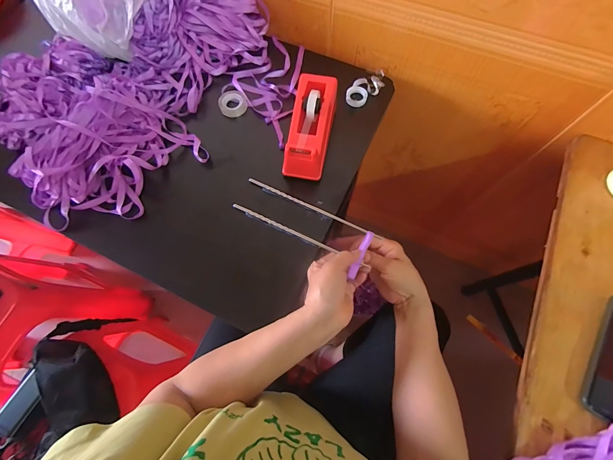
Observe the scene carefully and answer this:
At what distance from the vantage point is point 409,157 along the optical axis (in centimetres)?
77.0

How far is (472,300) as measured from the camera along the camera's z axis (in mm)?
1127

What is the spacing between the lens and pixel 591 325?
1.327ft

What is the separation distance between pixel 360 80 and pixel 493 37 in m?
0.205

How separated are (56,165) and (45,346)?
45.6cm

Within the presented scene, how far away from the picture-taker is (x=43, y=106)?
1.556 ft

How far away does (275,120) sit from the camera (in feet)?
1.676

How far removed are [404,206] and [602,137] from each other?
18.57 inches

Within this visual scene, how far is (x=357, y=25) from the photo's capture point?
0.519 m

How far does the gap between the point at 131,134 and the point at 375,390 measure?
629mm

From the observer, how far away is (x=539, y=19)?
0.402 meters

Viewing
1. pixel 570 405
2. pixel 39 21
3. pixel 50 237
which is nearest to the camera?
pixel 570 405

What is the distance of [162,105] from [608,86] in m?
0.713

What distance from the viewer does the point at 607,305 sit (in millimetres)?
403

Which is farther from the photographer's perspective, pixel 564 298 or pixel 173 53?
pixel 173 53

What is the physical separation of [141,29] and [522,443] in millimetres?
848

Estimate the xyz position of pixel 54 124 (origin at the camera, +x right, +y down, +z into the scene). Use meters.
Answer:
(-0.396, -0.166, 0.462)

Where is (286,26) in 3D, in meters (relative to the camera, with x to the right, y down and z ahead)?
(-0.039, -0.408, 0.590)

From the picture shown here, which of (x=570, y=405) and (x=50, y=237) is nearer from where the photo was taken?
(x=570, y=405)

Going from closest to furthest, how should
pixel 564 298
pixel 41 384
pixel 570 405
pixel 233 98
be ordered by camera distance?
pixel 570 405
pixel 564 298
pixel 233 98
pixel 41 384

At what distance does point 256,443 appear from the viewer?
0.278m

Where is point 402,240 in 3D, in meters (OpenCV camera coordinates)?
(0.335, 0.035, 1.026)

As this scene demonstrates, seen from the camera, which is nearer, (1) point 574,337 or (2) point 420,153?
(1) point 574,337
